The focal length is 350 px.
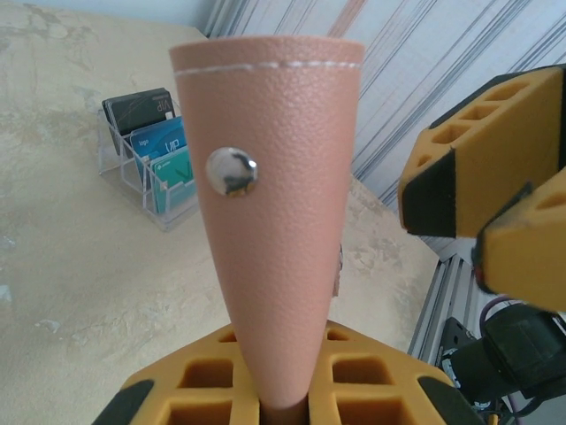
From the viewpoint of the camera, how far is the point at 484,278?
2.90 inches

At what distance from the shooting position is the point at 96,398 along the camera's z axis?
231mm

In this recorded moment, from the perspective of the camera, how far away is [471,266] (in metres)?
0.685

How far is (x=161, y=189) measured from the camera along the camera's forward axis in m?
0.340

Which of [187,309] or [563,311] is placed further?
[187,309]

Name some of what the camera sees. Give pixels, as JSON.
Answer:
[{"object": "clear stand", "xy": [133, 163]}]

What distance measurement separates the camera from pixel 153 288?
1.003 feet

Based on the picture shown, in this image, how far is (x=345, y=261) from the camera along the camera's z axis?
1.580 ft

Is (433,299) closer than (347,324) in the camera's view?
No

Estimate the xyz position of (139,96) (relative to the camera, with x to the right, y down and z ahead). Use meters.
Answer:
(-0.145, -0.117, 0.355)

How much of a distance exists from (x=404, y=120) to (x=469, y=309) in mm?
362

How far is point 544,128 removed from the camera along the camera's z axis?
0.352 ft

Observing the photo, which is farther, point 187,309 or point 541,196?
point 187,309

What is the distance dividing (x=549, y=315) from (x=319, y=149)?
420 millimetres

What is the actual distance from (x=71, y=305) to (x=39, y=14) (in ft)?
1.493

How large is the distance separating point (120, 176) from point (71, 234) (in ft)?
0.305

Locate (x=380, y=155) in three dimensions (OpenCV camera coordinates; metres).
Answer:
(0.209, -0.113, 0.711)

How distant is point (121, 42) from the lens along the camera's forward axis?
556 millimetres
